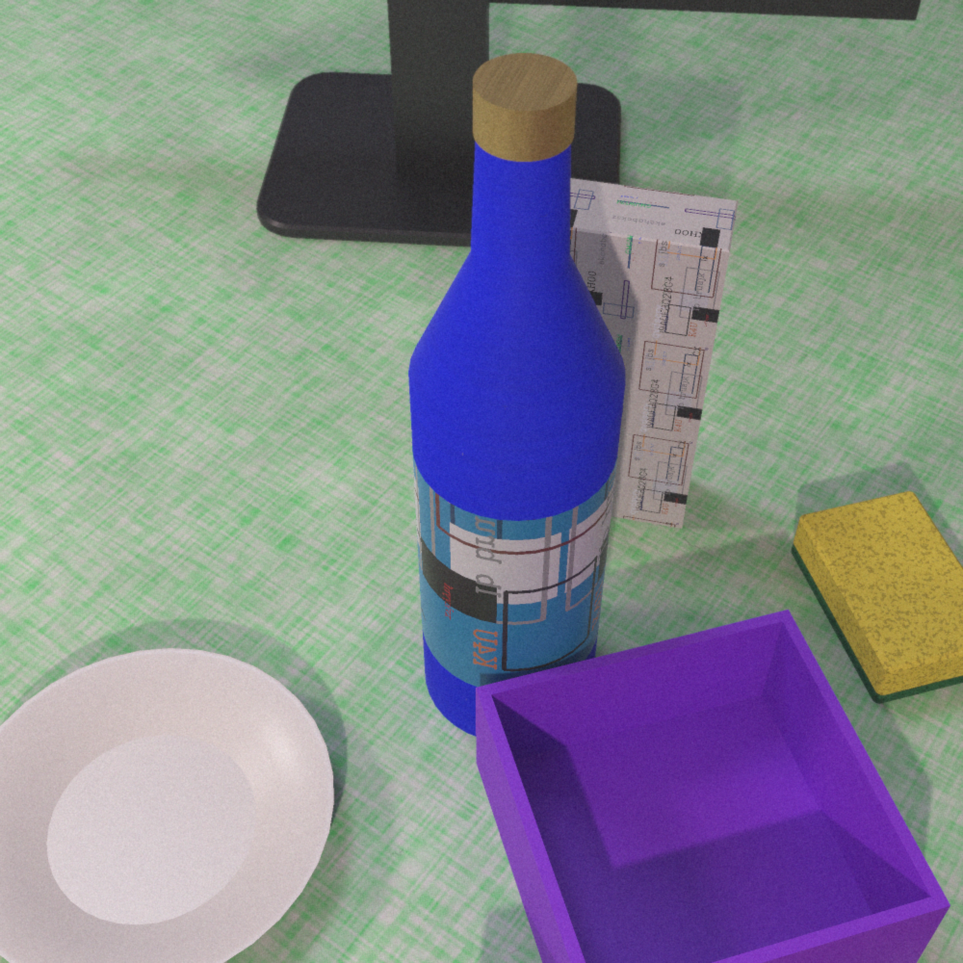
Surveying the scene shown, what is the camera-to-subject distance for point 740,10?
773 mm

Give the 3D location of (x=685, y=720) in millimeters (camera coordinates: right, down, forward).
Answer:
(89, 104, 596)

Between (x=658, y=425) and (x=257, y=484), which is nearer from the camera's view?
(x=658, y=425)

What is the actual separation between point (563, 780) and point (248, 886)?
13.6cm

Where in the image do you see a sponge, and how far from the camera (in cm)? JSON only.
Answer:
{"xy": [887, 592], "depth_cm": 61.1}

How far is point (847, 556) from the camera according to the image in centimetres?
62.5

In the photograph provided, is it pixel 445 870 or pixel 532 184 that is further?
pixel 445 870

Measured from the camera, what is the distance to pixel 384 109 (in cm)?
89.4

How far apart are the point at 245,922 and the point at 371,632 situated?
0.500 feet

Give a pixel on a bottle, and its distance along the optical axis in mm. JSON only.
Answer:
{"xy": [514, 411], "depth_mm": 447}

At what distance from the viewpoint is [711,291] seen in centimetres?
55.8

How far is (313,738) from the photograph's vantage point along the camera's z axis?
22.42 inches

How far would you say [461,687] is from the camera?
0.570m

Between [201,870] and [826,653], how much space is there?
290 millimetres

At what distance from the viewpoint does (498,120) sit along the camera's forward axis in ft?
1.268

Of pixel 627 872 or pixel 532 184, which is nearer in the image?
pixel 532 184

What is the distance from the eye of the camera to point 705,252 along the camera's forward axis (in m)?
0.545

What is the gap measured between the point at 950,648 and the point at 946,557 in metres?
0.051

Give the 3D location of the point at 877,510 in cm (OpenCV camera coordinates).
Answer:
(18.7, 1.4, 64.3)
